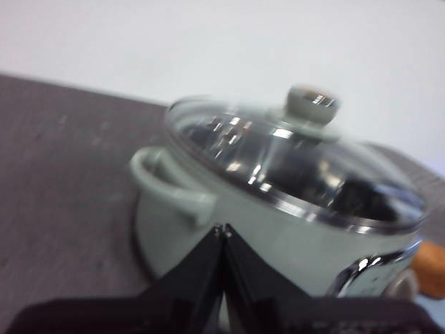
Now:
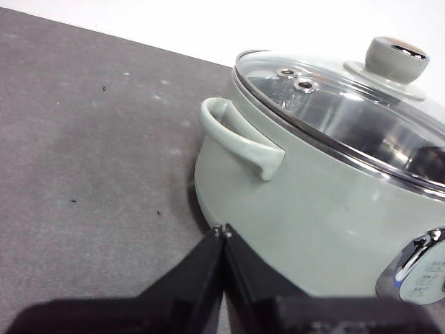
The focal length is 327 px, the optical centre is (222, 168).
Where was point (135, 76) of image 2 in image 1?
[71, 122]
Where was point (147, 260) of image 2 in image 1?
hidden
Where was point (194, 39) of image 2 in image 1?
[134, 80]
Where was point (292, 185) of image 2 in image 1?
hidden
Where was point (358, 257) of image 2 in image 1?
hidden
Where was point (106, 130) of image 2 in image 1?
[40, 182]
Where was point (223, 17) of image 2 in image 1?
[162, 59]
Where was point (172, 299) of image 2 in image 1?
on the gripper
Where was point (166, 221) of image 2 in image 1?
[107, 275]
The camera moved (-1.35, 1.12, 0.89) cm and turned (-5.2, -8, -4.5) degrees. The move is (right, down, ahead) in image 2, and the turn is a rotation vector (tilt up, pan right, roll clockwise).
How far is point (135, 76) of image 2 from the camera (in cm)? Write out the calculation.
Match in image 1: (71, 122)
Lens distortion: small
Corrected for the turn = (71, 122) rotated by (5.2, 8, 4.5) degrees = (126, 85)
Disparity in x = 126 - 135 = -9 px, too small to triangulate
Estimated depth: about 54.6 cm
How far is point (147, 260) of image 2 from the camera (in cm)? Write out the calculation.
Match in image 1: hidden, so can't triangulate
Estimated depth: about 25.2 cm
